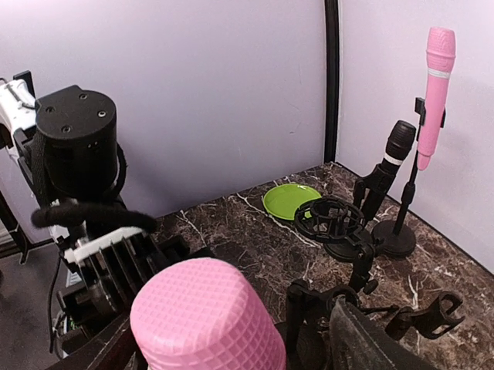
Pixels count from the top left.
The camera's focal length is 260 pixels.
Suppose the lens is sharp at the distance of the smaller pink microphone seen at <441, 44>. Is the black microphone seen at <380, 180> blurry from being in front of the focus or behind the focus?
behind the focus
If a lamp at the camera lit two equally pale objects, which would get less light, the black microphone seen at <380, 180> or the smaller pink microphone seen at <441, 44>?
the black microphone
To move the black microphone seen at <380, 180> away from the middle of the image, do I slide it left or right?
right
Would a small rightward step of the gripper, as seen by the wrist camera, shrink its side-to-side gap to the black microphone seen at <380, 180>?
yes
